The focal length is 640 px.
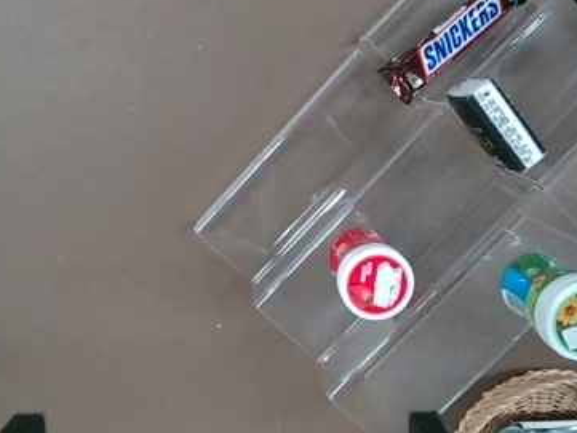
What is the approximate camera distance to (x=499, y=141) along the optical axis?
1.492ft

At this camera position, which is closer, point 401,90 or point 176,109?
point 401,90

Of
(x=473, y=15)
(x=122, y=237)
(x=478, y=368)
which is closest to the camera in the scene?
(x=473, y=15)

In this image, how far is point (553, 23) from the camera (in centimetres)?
56.3

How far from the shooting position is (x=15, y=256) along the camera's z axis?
1.973 feet

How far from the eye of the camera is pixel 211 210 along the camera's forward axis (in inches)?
23.34

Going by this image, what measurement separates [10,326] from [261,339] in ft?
0.801

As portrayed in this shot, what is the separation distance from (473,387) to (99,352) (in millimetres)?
371

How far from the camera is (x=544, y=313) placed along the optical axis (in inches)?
15.71

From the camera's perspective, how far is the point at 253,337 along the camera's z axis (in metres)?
0.620

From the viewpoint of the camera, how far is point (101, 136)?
581mm

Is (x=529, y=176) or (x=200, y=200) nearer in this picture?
(x=529, y=176)

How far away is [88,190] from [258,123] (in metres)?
0.171

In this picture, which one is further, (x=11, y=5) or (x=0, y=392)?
(x=0, y=392)

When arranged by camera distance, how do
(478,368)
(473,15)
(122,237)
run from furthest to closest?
(122,237), (478,368), (473,15)

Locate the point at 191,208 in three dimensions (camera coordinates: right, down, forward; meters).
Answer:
(-0.092, -0.008, 0.597)

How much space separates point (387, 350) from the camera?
1.796 feet

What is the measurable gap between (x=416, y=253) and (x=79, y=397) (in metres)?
0.359

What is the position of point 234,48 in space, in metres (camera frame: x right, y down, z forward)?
(-0.049, -0.152, 0.569)

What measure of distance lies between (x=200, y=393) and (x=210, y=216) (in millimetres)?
180

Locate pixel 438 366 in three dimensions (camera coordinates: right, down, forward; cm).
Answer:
(12.8, 12.8, 54.9)

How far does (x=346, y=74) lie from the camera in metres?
0.572

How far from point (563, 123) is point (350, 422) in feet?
1.137
